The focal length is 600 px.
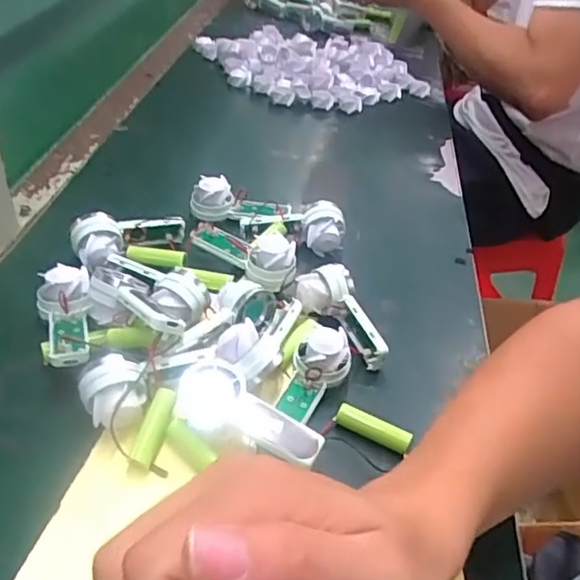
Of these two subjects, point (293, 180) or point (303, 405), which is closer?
point (303, 405)

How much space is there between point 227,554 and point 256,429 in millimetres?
205

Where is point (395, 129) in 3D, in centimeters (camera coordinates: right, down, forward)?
(13.3, -20.3, 75.9)

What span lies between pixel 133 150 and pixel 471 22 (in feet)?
1.465

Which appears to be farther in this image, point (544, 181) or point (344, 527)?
point (544, 181)

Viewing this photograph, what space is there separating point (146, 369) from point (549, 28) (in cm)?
66.8

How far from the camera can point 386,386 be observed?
0.433 meters

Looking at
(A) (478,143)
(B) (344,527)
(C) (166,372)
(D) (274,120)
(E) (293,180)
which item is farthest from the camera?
(A) (478,143)

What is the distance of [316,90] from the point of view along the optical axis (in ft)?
2.488

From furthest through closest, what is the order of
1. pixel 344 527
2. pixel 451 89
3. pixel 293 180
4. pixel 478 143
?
pixel 451 89 > pixel 478 143 > pixel 293 180 > pixel 344 527

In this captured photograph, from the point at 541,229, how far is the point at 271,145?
57.2 cm

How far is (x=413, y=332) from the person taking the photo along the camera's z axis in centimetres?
47.8

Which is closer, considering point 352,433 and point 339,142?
point 352,433

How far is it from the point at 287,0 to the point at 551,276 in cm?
68.3

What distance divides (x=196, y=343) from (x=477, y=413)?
205 mm

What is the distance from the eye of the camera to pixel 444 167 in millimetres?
690

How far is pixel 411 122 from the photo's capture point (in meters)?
0.779

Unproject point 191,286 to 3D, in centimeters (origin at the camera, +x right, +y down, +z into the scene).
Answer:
(-7.1, -0.2, 43.2)

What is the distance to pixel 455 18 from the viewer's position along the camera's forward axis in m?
0.741

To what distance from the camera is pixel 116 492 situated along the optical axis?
1.135 feet

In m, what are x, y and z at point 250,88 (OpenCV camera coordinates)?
(-0.051, -0.261, 0.778)

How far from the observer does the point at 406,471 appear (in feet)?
0.886

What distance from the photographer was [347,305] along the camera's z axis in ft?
1.501
